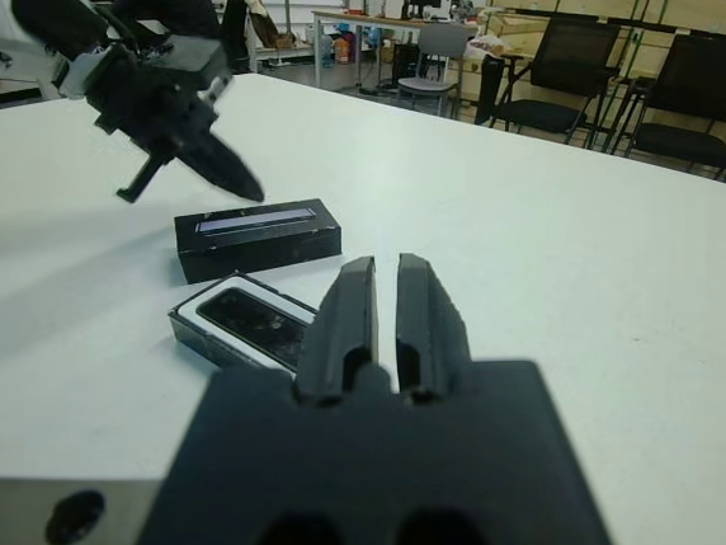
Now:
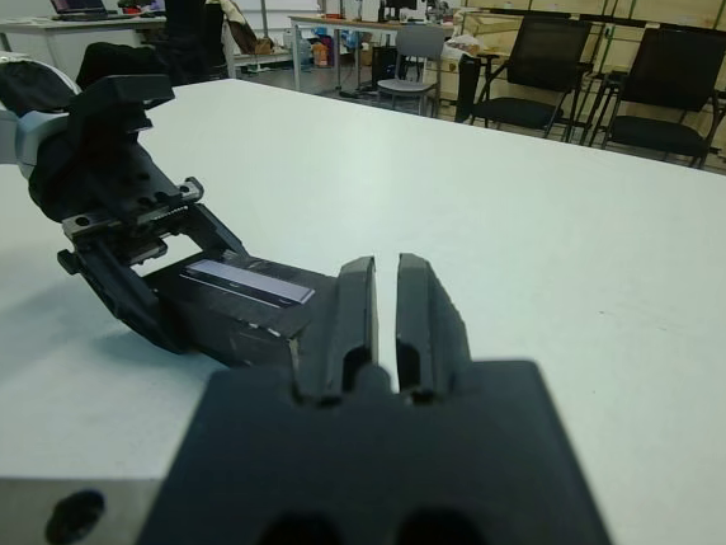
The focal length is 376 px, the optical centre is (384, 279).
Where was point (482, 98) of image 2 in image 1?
[504, 99]
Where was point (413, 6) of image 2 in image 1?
[437, 5]
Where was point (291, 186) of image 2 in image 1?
[306, 185]
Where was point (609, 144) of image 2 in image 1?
[633, 151]
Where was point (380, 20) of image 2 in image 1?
[403, 18]
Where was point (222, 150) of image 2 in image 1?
[239, 146]
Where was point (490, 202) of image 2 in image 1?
[511, 210]
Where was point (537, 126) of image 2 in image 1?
[559, 130]
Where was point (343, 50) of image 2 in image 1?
[364, 46]
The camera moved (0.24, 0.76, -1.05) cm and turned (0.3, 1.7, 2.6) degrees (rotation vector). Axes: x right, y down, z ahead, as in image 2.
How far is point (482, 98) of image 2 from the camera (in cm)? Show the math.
In image 1: (504, 99)
Lens distortion: small
With the camera's turn undone = (504, 99) rotated by (-0.3, -1.7, -2.6) degrees = (483, 98)
Shift in x = 483 − 482 = 1 px, too small to triangulate
Estimated depth ≈ 252.9 cm
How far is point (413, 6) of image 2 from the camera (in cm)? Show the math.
In image 1: (437, 5)
Lens distortion: small
With the camera's turn undone = (437, 5) rotated by (-0.3, -1.7, -2.6) degrees = (413, 7)
Shift in y = 7 − 6 = 1 px, too small to triangulate
Estimated depth ≈ 358.2 cm
